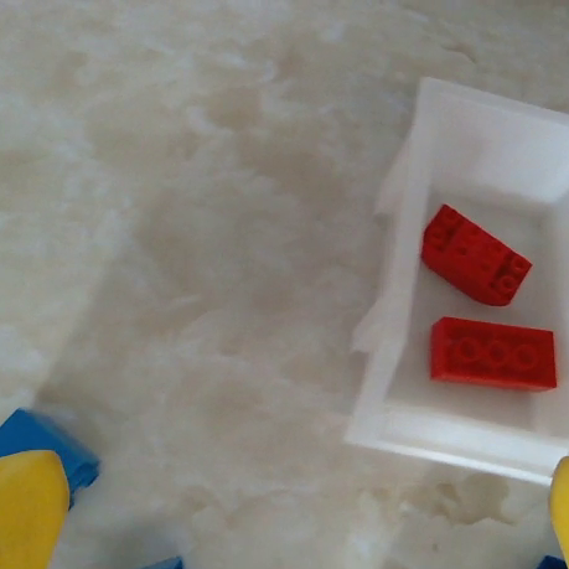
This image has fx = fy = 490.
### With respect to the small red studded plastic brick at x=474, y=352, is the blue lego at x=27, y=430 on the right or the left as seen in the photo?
Left.

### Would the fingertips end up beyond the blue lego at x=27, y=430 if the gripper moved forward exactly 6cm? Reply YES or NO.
NO.

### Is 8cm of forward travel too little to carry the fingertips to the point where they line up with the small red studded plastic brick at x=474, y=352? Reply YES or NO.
YES.

